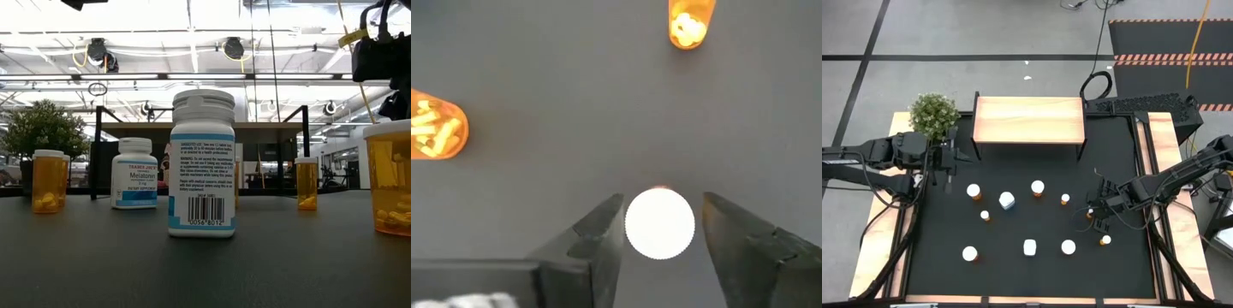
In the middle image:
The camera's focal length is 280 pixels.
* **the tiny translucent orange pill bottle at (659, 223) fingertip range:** 1 cm
